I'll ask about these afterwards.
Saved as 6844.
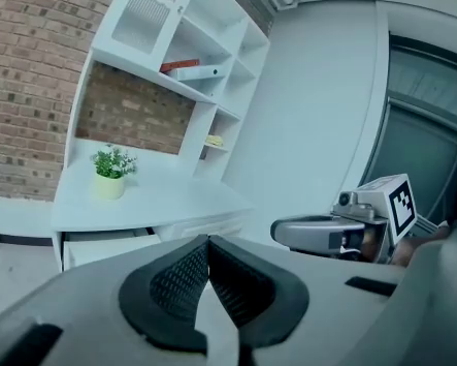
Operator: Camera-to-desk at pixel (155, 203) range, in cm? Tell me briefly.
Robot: Close to 58.7 cm.
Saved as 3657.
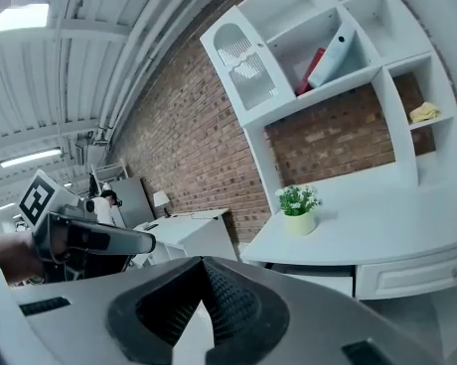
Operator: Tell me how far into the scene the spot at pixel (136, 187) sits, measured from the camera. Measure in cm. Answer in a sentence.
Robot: The depth is 217.4 cm.
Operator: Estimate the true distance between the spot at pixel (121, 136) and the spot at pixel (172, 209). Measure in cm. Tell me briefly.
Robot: Somewhere around 190.7 cm.
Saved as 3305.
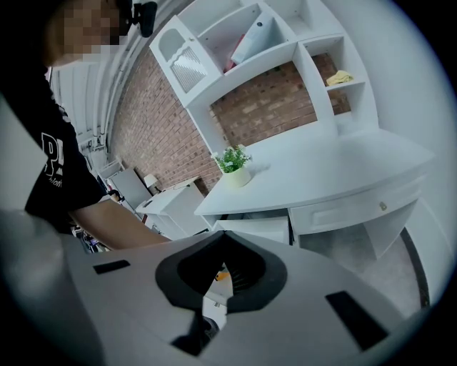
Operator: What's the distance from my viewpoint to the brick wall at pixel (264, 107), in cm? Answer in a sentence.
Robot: It's roughly 67.9 cm from the lens.
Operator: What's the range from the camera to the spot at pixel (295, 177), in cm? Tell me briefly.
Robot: Estimated at 34.2 cm.
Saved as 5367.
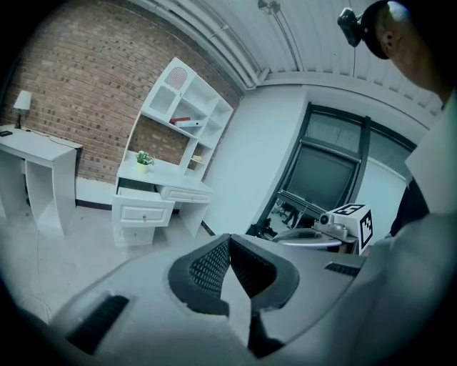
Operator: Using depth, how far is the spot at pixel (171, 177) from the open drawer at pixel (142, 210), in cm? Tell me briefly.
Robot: Roughly 56.0 cm in a straight line.
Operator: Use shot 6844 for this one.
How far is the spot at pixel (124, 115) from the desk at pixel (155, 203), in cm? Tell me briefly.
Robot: Around 61.8 cm, point to point.
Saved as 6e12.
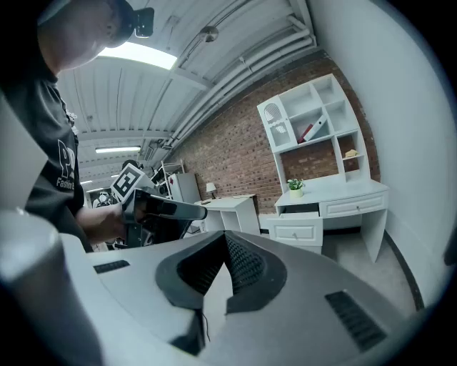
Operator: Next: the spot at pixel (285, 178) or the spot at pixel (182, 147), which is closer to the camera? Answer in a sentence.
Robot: It looks like the spot at pixel (285, 178) is nearer.
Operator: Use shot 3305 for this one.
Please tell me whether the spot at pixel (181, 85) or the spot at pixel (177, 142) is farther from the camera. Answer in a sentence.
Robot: The spot at pixel (177, 142) is the farther one.
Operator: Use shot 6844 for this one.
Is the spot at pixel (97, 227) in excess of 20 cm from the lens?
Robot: yes
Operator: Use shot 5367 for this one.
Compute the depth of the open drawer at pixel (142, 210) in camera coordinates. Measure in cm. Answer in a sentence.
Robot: I'd say 54.1 cm.
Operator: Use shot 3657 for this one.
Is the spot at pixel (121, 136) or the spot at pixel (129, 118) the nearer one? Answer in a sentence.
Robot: The spot at pixel (129, 118) is nearer.
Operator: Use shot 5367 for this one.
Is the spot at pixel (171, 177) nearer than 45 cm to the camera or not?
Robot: no
